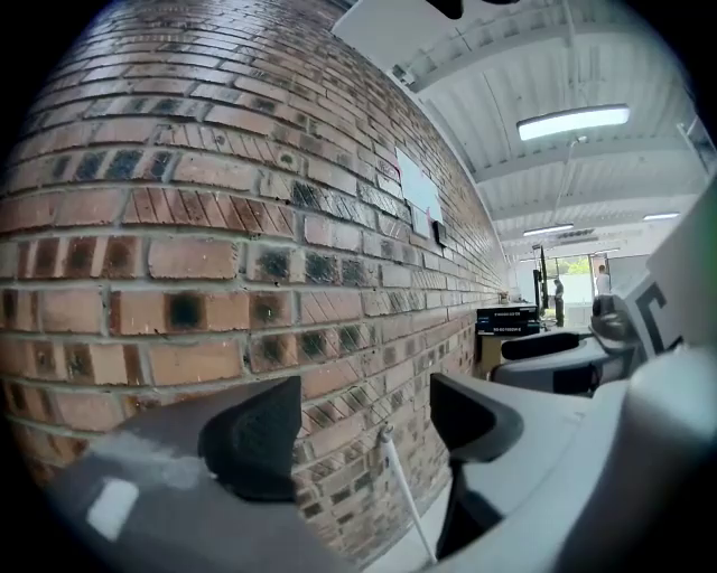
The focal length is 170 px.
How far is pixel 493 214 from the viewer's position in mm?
2746

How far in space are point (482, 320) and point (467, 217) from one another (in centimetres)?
70.9

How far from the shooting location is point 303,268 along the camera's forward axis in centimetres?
24.0

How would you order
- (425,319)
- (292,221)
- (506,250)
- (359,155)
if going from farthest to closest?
(506,250), (425,319), (359,155), (292,221)

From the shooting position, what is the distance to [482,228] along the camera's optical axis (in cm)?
145.9

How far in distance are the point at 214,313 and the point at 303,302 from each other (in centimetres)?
11.6

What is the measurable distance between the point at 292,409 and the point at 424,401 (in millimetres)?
519

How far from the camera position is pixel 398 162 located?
45.4 cm

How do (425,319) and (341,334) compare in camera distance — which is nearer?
(341,334)

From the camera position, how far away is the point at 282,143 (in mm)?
217

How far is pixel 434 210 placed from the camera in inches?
23.20

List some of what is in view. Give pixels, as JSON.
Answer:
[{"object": "handle", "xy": [406, 489]}]

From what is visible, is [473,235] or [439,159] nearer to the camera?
[439,159]

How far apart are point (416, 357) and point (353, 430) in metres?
0.24

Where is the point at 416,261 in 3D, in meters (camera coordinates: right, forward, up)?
(0.145, 0.458, 0.086)

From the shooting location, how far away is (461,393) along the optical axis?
0.200 ft

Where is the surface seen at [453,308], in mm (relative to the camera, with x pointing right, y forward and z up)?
(360, 638, -66)

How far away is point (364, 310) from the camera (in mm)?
316
